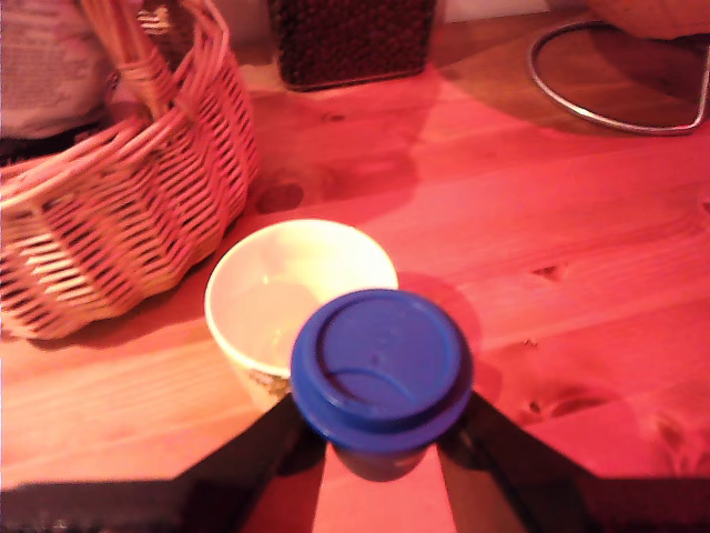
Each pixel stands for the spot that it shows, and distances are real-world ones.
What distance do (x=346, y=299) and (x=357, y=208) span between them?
25.9cm

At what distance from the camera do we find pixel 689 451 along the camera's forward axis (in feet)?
0.84

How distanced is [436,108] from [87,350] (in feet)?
1.05

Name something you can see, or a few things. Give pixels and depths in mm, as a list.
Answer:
- mug [267,293]: 256 mm
- capsule [379,372]: 90 mm
- bench [578,222]: 351 mm
- basket [99,211]: 223 mm

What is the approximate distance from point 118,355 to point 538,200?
0.960 ft

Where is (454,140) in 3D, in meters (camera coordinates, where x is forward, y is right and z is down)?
(0.404, 0.080, -0.101)

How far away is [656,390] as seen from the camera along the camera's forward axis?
0.901 ft

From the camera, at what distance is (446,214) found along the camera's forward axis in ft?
1.16

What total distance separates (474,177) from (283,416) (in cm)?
31.1

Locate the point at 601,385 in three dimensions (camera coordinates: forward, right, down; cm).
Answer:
(27.6, 13.5, 6.5)

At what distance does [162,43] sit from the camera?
12.61 inches

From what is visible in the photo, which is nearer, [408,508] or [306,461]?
[306,461]

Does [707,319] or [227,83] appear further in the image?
[707,319]

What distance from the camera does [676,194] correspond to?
1.212ft

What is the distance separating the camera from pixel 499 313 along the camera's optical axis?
11.96 inches

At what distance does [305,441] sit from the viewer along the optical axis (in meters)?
0.10

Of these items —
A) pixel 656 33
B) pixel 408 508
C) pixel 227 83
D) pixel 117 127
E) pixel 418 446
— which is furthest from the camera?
pixel 656 33

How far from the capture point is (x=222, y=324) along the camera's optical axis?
21.2 cm
